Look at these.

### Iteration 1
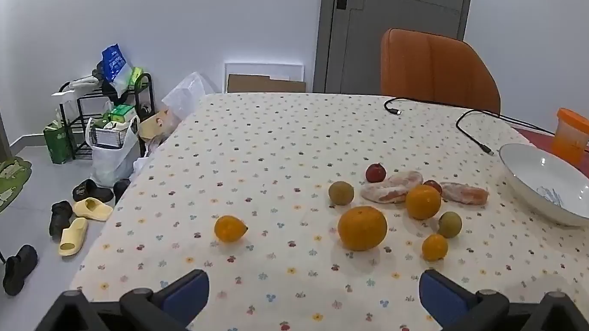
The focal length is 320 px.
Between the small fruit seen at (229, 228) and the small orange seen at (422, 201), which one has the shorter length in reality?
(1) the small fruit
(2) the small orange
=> 1
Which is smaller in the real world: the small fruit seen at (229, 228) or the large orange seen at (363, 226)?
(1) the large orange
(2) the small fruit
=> 2
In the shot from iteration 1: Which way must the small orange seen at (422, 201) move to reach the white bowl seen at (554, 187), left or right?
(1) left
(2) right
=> 2
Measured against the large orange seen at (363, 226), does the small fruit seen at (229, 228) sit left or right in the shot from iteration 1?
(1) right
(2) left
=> 2

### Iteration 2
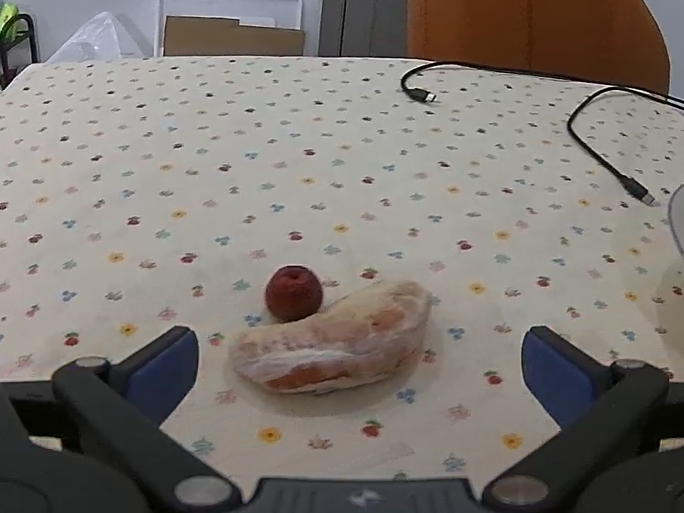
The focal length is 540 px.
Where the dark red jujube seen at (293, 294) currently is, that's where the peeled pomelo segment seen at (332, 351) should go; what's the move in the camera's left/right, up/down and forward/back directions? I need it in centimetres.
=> 1.8 cm to the left, 1.7 cm up and 2.8 cm forward
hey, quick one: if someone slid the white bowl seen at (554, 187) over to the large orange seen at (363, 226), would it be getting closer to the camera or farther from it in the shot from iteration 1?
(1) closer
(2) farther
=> 1
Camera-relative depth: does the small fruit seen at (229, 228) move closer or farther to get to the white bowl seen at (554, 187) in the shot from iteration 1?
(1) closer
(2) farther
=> 2
